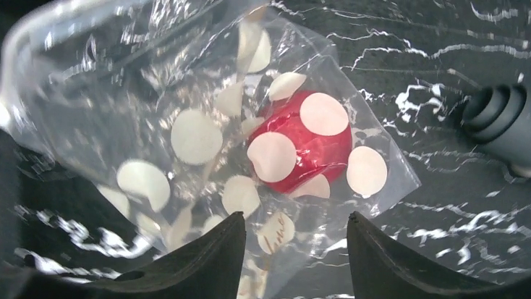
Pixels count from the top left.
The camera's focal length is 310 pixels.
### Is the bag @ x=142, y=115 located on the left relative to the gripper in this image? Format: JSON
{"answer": true}

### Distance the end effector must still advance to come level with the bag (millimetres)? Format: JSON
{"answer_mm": 74}

